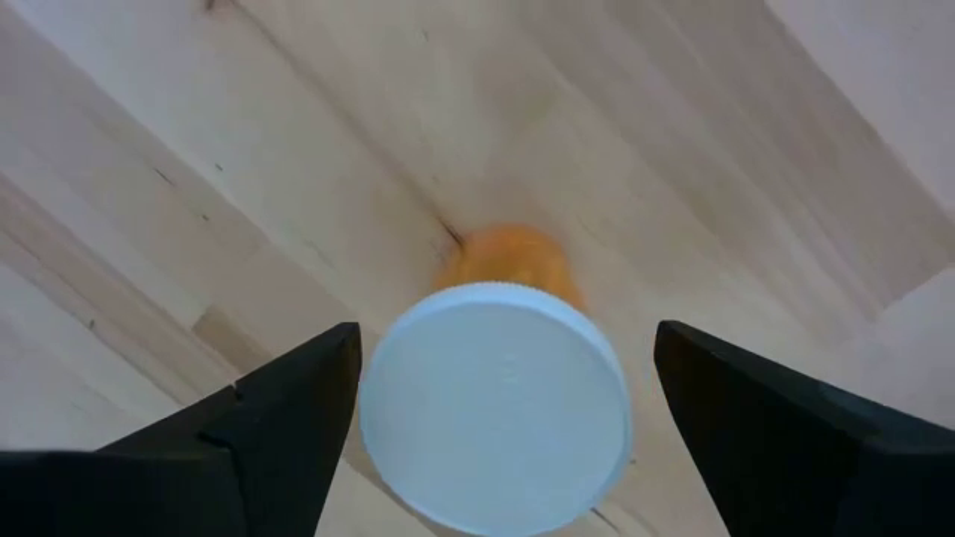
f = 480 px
How far does the white cap sit to either side of the jaws?
Left: 0.7 centimetres
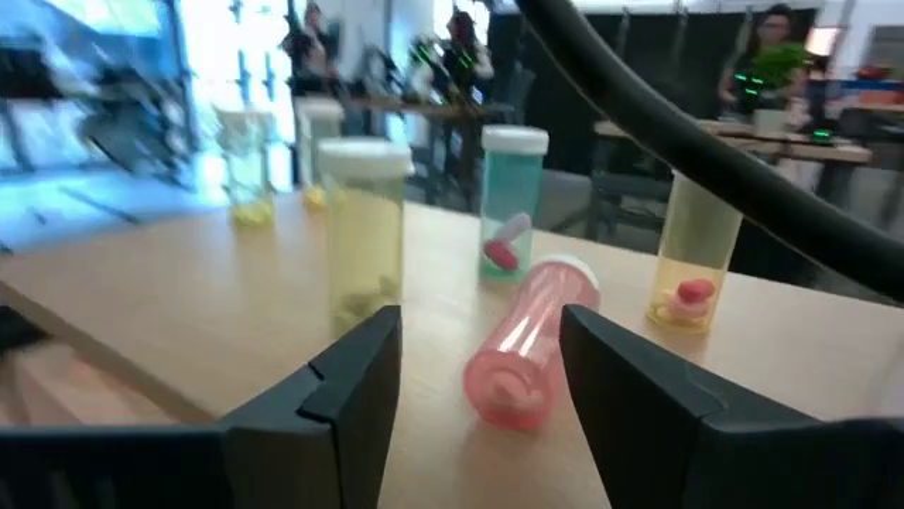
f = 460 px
How far does the pink medicine bottle near (513, 369) sit to either side of the jaws?
Right: 0.6 centimetres
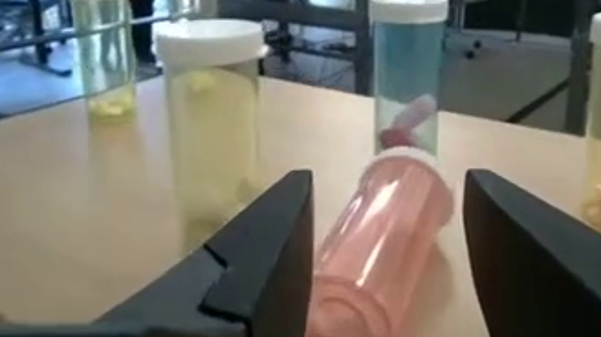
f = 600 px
How far does the pinkish-orange bottle sit to either side of the jaws?
Left: 0.3 centimetres
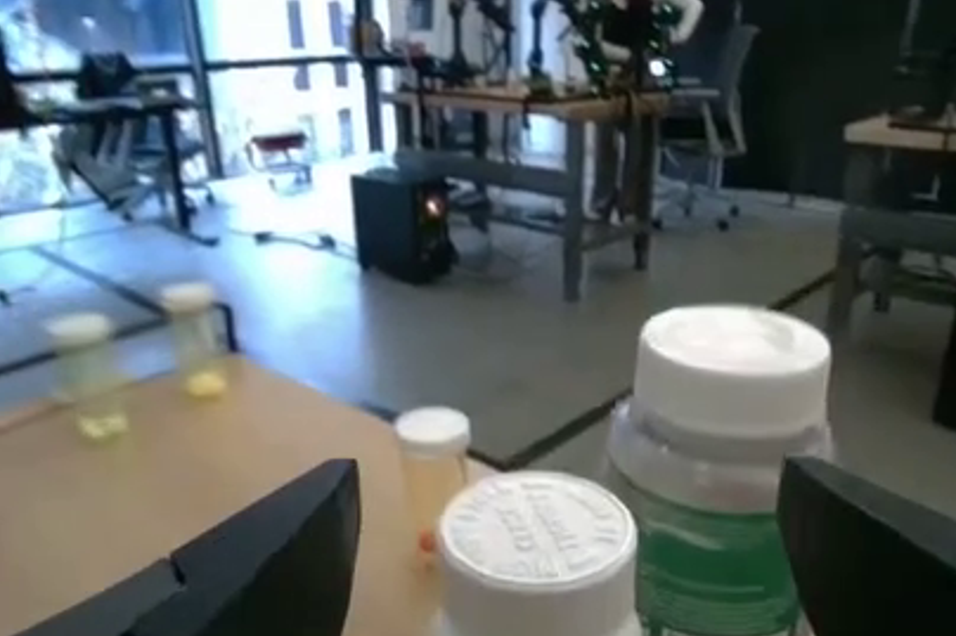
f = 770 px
How far does the white cap near (538, 530) sit to either side of the jaws?
Left: 0.6 centimetres
